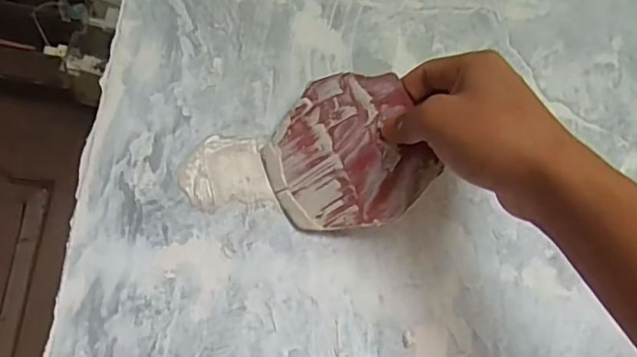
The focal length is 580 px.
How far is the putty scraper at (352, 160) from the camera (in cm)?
36.7
